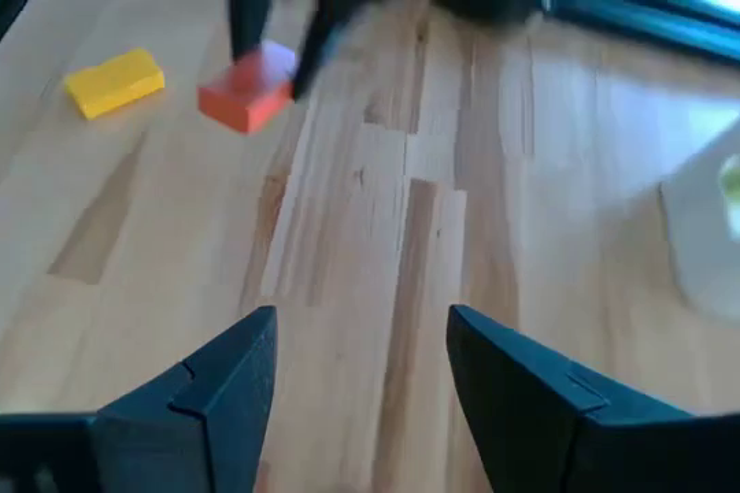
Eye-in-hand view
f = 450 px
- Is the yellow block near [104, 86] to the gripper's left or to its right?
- Left
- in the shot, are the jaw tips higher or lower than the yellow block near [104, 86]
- Lower
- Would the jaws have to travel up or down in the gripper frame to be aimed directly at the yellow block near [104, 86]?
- Up
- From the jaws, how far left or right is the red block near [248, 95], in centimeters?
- 4.8 cm left
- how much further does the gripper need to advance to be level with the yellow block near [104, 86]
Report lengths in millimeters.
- Approximately 229 mm
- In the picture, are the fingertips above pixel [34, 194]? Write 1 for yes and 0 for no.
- 0
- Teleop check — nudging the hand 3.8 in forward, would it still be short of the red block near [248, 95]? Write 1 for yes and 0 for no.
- 1
